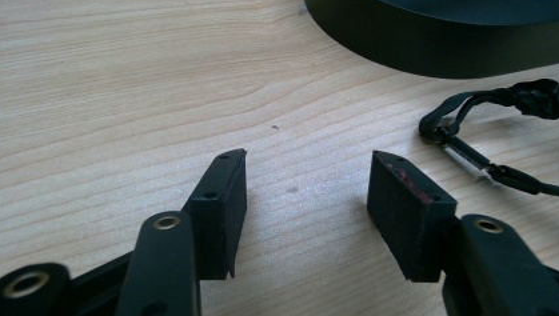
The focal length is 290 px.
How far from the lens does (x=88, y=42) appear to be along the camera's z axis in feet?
0.516

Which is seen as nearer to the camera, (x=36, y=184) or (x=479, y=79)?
(x=36, y=184)

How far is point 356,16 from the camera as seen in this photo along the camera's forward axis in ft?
0.453

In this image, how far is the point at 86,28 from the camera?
0.535 ft

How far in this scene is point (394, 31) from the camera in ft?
0.430

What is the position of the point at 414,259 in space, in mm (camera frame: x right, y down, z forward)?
(33, 25, 71)

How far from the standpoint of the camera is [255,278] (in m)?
0.096

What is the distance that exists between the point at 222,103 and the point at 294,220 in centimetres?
6.5

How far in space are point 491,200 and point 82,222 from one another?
6.06 inches

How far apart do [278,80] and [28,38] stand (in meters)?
0.141

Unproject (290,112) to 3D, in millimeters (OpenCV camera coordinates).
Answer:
(5, -21, 132)

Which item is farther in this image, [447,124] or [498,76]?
[498,76]

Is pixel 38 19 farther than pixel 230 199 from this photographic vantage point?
Yes

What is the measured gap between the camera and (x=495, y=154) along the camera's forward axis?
120 millimetres

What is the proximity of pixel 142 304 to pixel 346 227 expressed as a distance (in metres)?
0.076

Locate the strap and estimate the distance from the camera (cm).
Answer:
(499,96), 11.7 cm

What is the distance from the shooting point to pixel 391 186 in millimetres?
80

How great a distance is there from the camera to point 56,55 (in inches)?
5.97
